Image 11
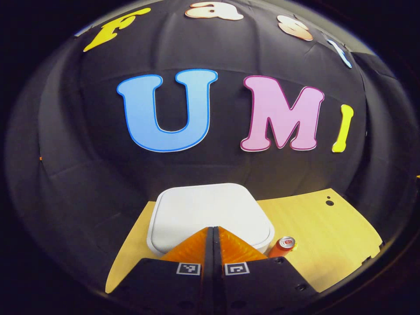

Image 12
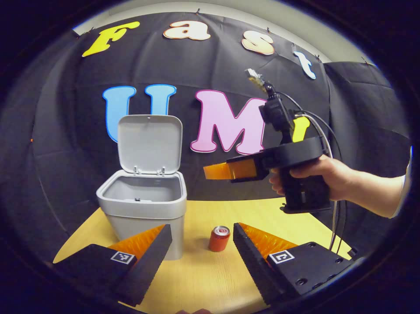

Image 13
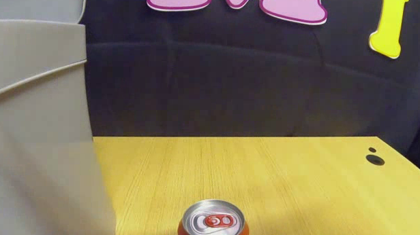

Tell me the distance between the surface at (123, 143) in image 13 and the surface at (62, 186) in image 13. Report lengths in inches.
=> My estimate is 14.2 inches.
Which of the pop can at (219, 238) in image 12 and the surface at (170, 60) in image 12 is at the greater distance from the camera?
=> It would be the surface at (170, 60) in image 12.
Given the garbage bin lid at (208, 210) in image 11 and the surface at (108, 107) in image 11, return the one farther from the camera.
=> The surface at (108, 107) in image 11, by depth.
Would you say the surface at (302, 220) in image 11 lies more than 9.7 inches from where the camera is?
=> yes
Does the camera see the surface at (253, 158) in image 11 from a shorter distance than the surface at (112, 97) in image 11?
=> no
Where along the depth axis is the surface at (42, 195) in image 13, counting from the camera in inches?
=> 4.4 inches, roughly.
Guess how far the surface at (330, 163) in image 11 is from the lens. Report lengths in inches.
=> Its depth is about 21.6 inches.
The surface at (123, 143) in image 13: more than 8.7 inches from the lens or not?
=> yes
